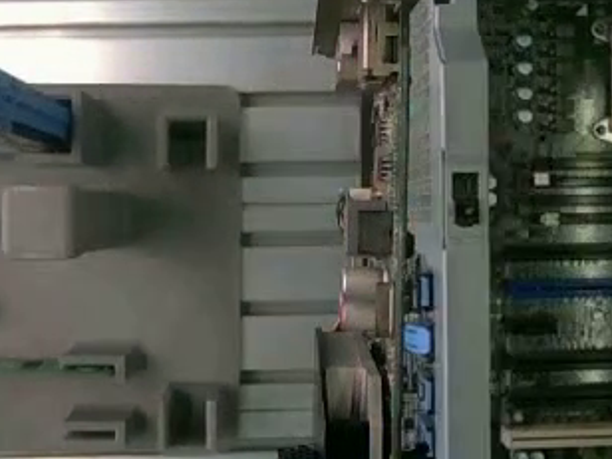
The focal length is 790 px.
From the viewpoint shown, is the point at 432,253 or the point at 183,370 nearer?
the point at 432,253

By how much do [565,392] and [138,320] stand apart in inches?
9.63

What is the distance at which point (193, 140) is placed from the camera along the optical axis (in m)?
0.417

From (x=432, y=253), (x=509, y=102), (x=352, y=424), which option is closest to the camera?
(x=352, y=424)

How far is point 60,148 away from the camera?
403mm

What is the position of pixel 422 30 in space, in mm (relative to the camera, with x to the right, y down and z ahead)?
(47, -80, 317)

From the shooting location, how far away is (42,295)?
0.444 m

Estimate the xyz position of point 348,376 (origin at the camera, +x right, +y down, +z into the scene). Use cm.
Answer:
(0.8, 2.7, 14.2)

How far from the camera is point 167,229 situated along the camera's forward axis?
0.445 meters

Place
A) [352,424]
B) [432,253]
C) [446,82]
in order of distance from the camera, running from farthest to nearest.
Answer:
[432,253] > [446,82] > [352,424]

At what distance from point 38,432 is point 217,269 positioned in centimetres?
13.7

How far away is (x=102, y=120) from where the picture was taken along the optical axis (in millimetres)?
439

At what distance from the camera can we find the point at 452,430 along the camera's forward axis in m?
0.284

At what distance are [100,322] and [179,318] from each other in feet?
0.148

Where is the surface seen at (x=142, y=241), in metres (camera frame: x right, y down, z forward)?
(-0.093, 0.007, 0.445)

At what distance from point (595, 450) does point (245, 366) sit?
204 millimetres

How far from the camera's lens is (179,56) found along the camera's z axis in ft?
1.472

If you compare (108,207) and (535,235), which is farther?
(535,235)

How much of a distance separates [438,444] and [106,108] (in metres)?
0.266

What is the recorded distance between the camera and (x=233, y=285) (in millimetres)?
447

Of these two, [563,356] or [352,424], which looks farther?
[563,356]

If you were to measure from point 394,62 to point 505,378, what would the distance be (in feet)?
1.086

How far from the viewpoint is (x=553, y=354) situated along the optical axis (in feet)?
1.428
